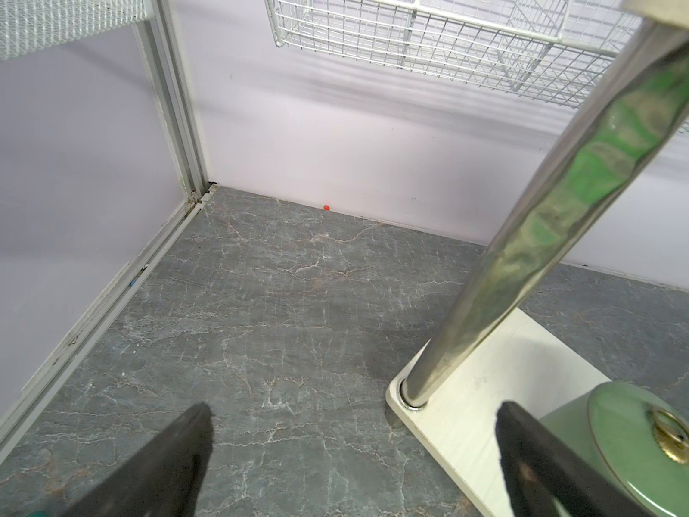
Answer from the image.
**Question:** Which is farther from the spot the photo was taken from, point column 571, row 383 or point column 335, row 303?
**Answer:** point column 335, row 303

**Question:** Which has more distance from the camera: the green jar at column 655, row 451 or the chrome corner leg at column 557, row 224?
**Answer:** the green jar

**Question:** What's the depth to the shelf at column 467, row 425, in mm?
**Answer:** 262 millimetres

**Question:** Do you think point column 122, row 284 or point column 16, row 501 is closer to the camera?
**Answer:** point column 16, row 501

